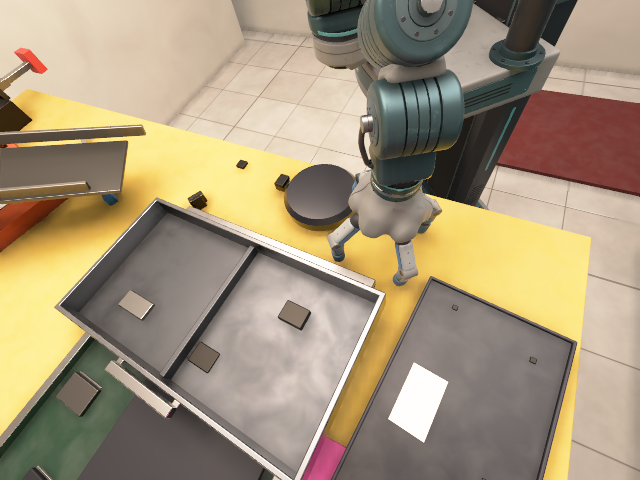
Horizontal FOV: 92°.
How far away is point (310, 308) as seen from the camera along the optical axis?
0.46 meters

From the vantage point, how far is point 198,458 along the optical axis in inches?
15.76

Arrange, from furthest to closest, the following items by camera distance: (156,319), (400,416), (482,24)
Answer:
(482,24) → (156,319) → (400,416)

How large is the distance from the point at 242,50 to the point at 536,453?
2.77 m

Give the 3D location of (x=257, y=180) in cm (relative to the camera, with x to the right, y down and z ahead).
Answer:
(-13.3, -12.7, 65.9)

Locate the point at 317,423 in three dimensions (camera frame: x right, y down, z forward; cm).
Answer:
(-0.3, 22.5, 37.9)

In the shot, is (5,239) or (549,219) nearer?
(5,239)

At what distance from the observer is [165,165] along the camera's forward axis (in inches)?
28.49

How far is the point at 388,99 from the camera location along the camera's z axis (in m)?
0.25

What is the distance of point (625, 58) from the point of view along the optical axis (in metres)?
1.65

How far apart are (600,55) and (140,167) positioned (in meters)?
2.32

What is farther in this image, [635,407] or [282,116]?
[282,116]

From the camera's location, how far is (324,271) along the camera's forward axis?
445 millimetres

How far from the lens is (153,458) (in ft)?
1.34

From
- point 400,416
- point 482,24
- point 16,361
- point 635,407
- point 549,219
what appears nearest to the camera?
point 400,416

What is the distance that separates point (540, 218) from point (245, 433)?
4.773 ft

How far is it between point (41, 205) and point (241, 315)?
56.4 cm

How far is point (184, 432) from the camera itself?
0.42 m

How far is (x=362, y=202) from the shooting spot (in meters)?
0.40

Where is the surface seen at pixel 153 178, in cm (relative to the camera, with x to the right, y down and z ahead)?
(-38.0, -14.0, 70.7)

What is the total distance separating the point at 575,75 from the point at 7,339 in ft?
8.44

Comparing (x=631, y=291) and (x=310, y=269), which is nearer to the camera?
(x=310, y=269)

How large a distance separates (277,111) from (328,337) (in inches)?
71.32
